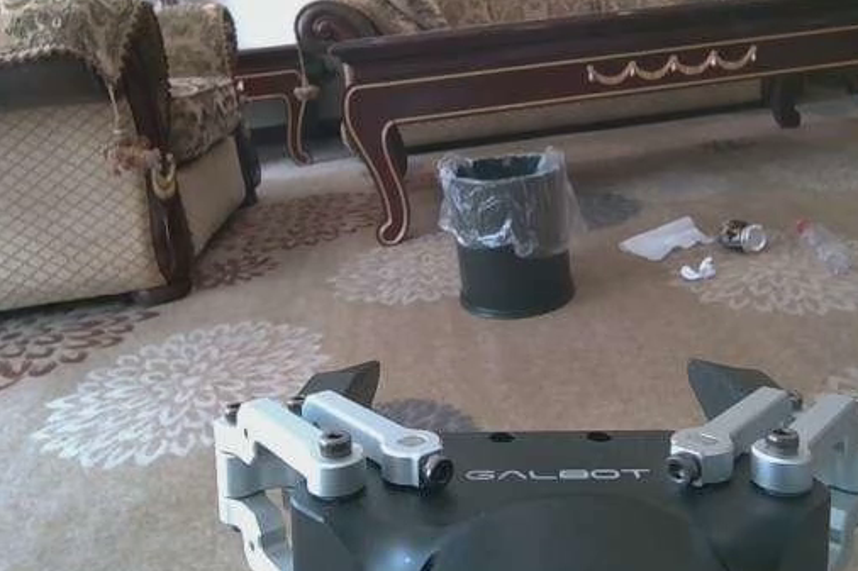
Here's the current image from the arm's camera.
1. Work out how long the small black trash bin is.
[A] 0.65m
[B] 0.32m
B
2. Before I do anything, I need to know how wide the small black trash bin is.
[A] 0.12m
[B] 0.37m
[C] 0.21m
C
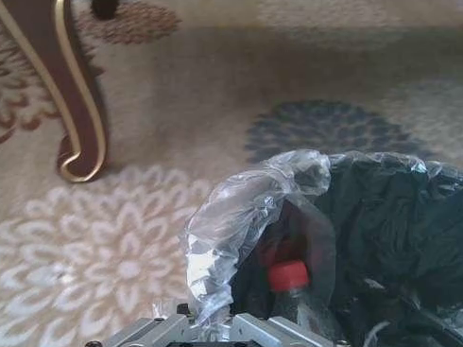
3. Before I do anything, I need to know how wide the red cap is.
0.02m
